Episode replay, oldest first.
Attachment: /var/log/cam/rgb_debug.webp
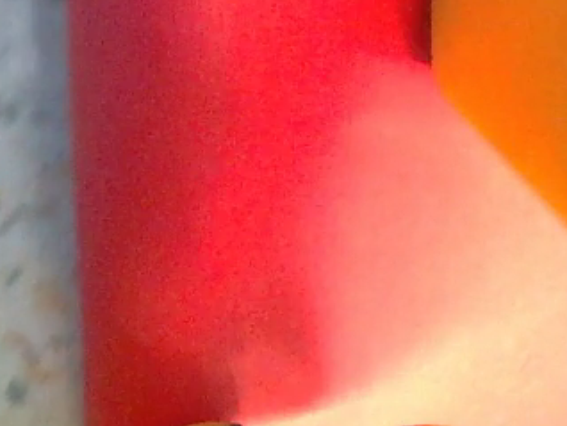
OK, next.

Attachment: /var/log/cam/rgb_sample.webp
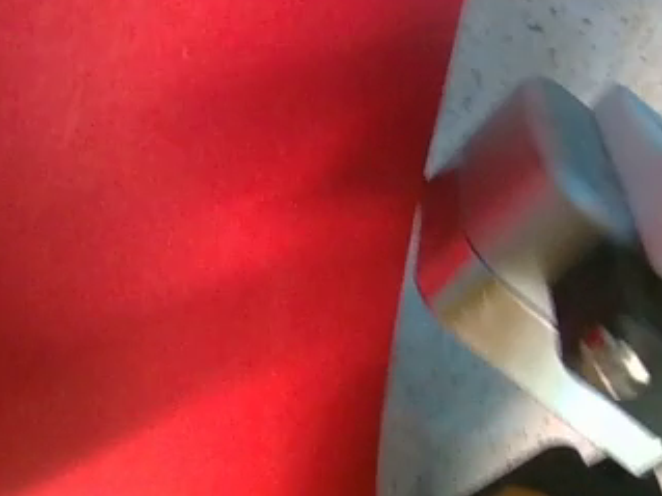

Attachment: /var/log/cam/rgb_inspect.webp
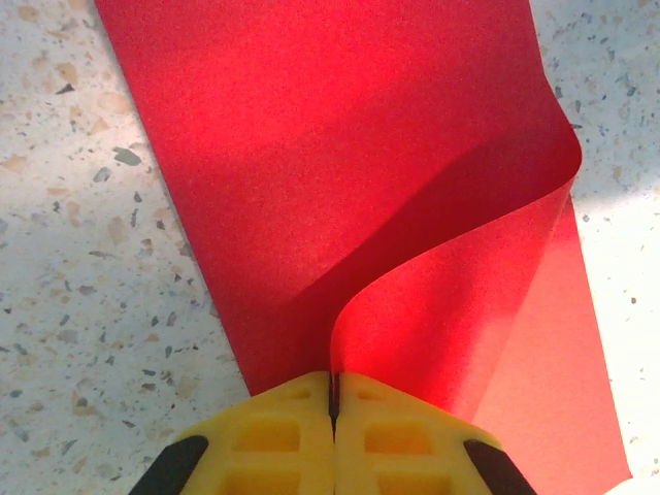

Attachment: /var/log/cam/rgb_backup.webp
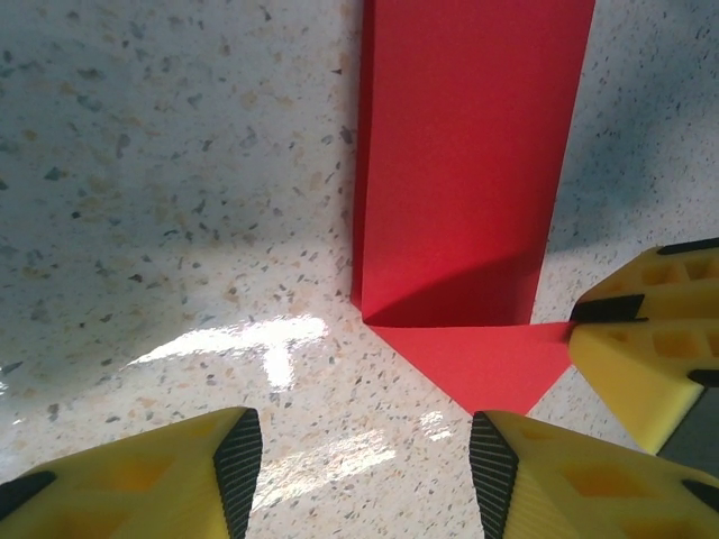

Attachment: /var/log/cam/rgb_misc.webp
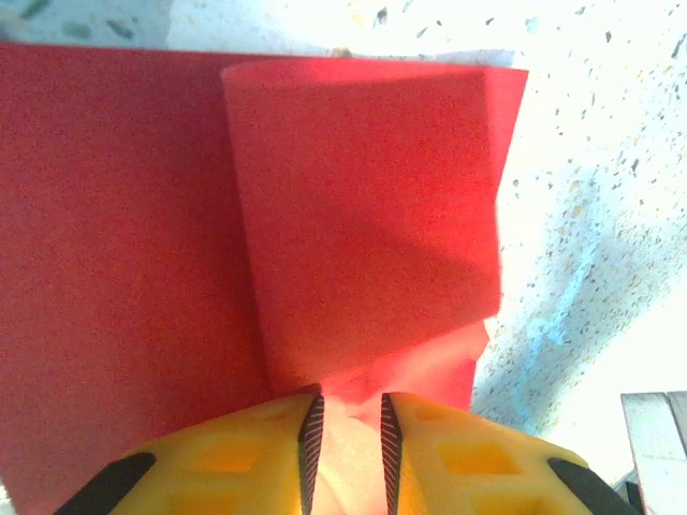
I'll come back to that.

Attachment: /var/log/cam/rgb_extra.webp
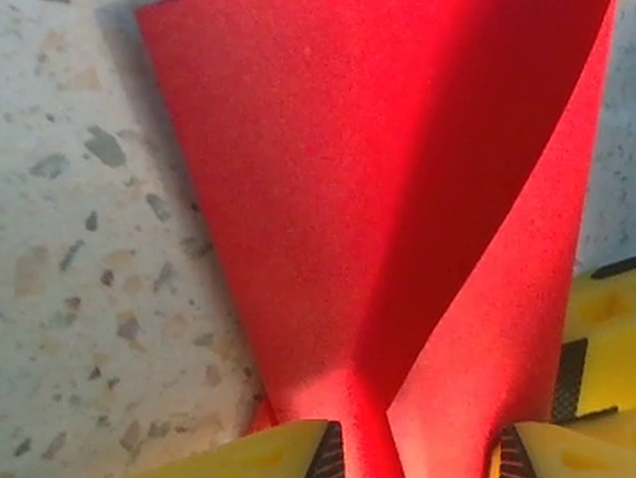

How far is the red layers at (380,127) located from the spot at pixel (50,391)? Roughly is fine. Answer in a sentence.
That's roughly 51 mm.
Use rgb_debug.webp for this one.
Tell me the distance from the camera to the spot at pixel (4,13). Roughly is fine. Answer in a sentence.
The camera is 64 mm from the spot at pixel (4,13).
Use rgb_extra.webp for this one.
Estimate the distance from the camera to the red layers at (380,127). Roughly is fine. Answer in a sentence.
The depth is 95 mm.
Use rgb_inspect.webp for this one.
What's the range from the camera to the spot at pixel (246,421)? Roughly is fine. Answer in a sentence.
That's 68 mm.
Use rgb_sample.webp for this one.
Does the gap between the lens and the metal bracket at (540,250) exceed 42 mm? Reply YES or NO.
YES
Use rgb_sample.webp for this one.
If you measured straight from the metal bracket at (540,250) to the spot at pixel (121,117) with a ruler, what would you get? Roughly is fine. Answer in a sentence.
The distance is about 57 mm.
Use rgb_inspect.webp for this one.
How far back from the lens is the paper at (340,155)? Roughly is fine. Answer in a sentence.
I'd say 90 mm.
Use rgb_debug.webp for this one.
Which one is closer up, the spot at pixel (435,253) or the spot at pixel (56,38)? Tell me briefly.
The spot at pixel (56,38).
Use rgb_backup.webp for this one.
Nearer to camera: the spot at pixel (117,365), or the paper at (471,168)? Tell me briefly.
Should be the spot at pixel (117,365).
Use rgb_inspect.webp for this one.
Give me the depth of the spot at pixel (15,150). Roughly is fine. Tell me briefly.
Close to 75 mm.
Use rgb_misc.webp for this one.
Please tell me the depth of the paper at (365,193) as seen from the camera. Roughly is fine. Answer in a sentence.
It's 77 mm away.
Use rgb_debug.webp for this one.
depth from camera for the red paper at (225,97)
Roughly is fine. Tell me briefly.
Maybe 74 mm.
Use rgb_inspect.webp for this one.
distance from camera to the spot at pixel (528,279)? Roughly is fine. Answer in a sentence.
It's about 105 mm away.
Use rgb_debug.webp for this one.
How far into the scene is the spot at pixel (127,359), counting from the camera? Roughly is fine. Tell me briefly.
Approximately 81 mm.
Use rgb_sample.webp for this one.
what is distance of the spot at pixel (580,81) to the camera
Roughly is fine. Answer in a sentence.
The depth is 203 mm.
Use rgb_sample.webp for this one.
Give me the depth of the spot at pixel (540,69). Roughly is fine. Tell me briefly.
Close to 188 mm.
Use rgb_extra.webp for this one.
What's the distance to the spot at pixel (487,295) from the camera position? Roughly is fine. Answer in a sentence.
The depth is 104 mm.
